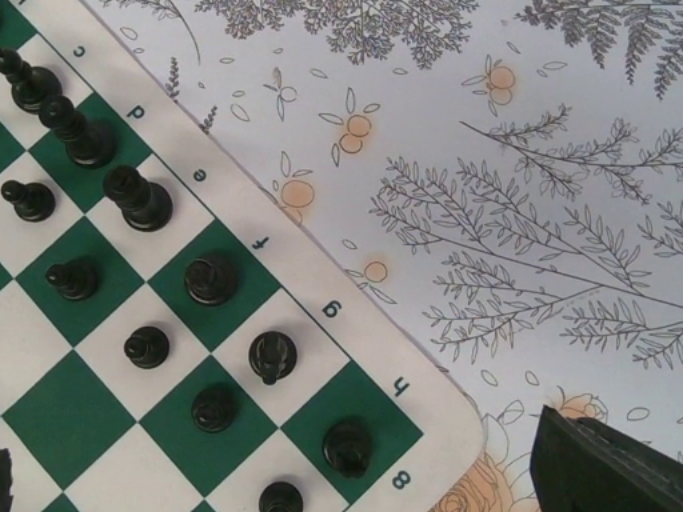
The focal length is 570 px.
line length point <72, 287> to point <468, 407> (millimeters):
152
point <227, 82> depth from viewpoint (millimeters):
230
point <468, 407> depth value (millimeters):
217
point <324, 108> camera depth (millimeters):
232
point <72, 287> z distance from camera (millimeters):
201
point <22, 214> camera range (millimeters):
208
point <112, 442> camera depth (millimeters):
203
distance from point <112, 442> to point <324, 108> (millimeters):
153
